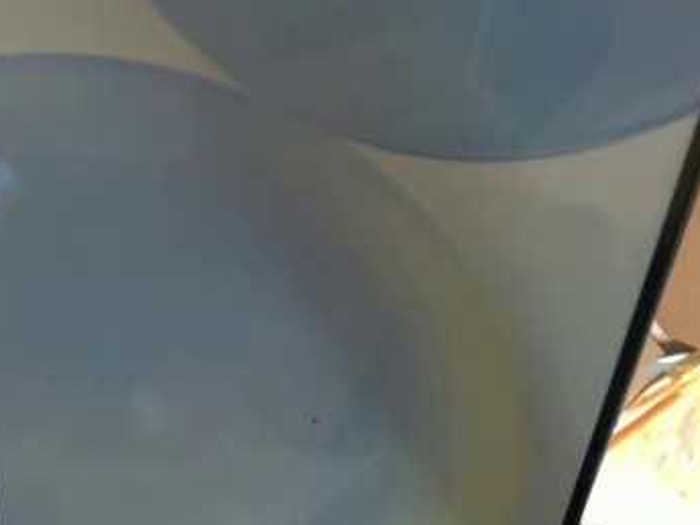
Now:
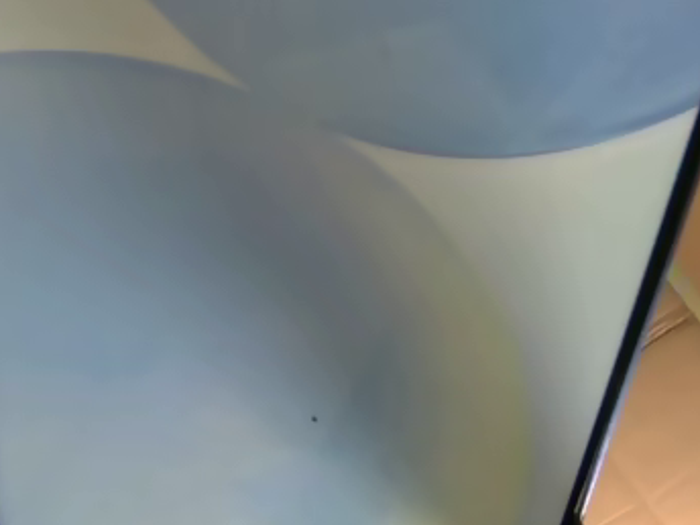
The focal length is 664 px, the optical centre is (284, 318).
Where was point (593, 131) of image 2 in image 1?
moved
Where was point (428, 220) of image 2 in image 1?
moved
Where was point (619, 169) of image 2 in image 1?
moved
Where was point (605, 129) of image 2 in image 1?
moved
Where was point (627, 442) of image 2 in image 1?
hidden
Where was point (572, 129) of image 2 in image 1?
moved
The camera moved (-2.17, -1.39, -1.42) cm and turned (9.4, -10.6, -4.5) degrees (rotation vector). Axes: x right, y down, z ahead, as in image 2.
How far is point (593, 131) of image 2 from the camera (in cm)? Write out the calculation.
Same point in image 1: it moved, so can't triangulate
Estimated depth ≈ 6.2 cm
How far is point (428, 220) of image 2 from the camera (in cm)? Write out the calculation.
Same point in image 1: it moved, so can't triangulate
Estimated depth ≈ 6.7 cm
